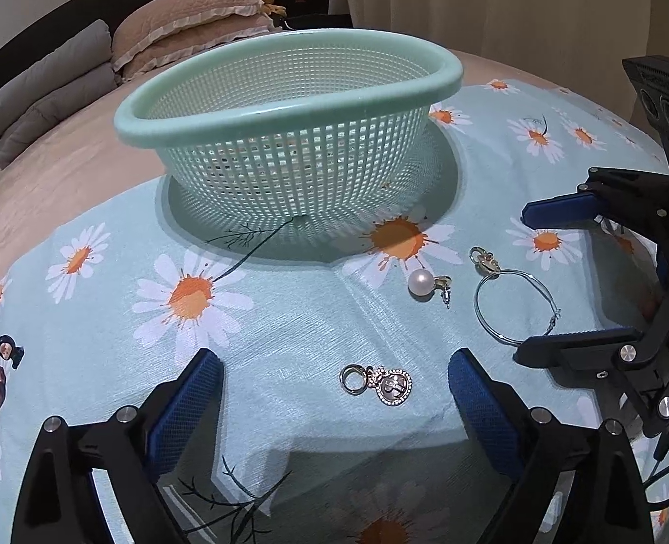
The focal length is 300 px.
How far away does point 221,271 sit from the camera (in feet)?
0.44

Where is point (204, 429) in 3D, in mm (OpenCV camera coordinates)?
(-47, 57, 90)

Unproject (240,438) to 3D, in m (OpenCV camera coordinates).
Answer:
(-0.032, 0.057, 0.089)

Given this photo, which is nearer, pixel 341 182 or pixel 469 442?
pixel 469 442

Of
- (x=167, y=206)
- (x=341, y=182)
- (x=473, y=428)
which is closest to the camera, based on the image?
(x=473, y=428)

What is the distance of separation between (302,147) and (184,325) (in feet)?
0.29

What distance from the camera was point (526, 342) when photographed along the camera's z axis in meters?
0.10

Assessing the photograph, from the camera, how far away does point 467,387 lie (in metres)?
0.09

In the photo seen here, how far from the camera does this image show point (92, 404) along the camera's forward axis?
0.297 feet

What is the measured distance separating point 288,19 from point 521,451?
5.581 feet

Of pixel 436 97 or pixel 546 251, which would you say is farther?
pixel 546 251

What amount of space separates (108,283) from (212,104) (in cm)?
16.4

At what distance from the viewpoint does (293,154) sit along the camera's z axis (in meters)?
0.10

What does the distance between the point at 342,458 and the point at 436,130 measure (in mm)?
228

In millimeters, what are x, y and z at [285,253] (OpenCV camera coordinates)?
(-23, -9, 141)

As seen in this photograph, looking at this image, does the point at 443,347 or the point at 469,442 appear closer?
the point at 469,442

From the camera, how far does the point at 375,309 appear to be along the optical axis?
12.3 centimetres

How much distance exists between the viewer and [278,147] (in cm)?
9.9

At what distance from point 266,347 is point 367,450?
0.05 m

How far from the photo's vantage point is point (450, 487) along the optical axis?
7.4 centimetres

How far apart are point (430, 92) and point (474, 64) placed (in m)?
0.53

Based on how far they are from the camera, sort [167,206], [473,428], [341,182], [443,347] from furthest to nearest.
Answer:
[167,206] → [341,182] → [443,347] → [473,428]

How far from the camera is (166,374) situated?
0.10 metres
